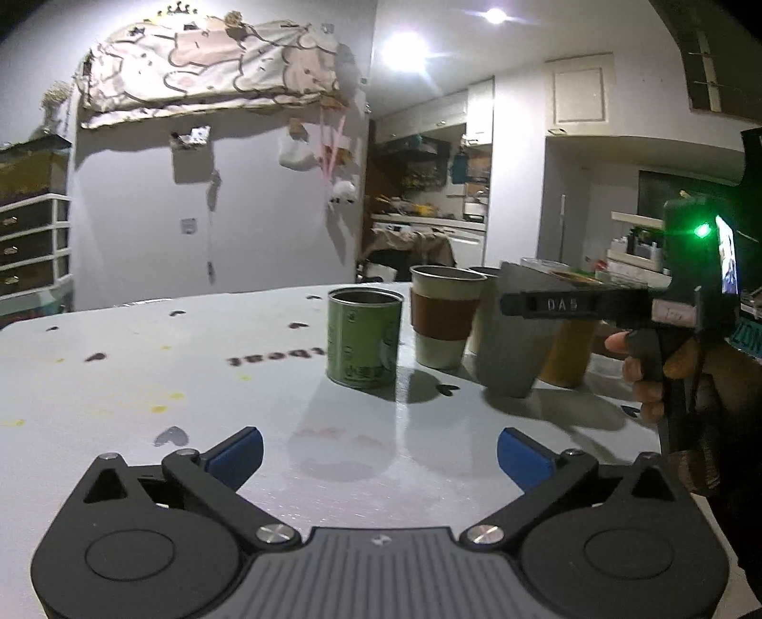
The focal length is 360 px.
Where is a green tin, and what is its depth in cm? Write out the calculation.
Location: (364, 337)
Endpoints: (327, 334), (399, 341)
Span in pixels = sqrt((399 - 327)**2 + (341 - 334)**2) = 72 px
True span ~ 6.6 cm
Distance = focal length * true span / span in pixels = 360 * 6.6 / 72 = 33.0 cm
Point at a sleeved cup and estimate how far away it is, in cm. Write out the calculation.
Location: (446, 316)
Endpoints: (410, 308), (472, 324)
Span in pixels = sqrt((472 - 410)**2 + (324 - 308)**2) = 64 px
True span ~ 6.6 cm
Distance = focal length * true span / span in pixels = 360 * 6.6 / 64 = 37.1 cm
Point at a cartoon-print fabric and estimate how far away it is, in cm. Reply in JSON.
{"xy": [200, 67], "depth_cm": 79.8}
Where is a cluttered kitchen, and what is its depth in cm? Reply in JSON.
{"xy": [429, 201], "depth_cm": 320.9}
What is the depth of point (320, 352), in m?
0.396
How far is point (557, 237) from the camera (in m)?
1.783
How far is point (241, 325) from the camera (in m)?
0.467
